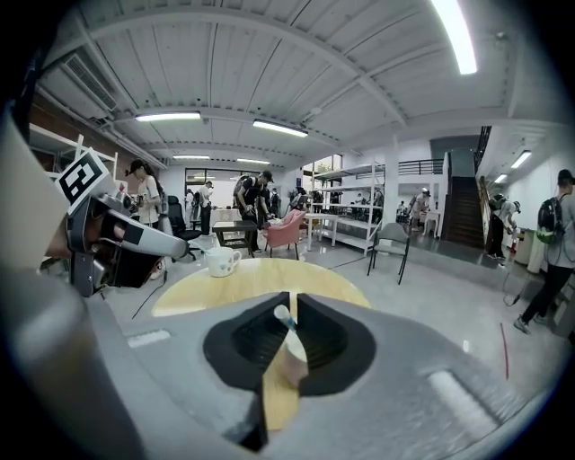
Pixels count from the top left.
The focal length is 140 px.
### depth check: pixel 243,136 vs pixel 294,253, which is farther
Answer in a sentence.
Pixel 243,136 is deeper.

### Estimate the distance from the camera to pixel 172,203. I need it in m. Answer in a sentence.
I'd say 2.11 m.

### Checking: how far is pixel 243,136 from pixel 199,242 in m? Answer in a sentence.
They're about 3.15 m apart.

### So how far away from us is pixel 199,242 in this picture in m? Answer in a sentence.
It's about 3.12 m away.

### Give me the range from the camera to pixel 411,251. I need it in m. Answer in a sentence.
It's about 2.77 m away.

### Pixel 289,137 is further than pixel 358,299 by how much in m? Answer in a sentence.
That's about 3.10 m.

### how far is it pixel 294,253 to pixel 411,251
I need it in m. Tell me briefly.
About 3.03 m, straight-line.

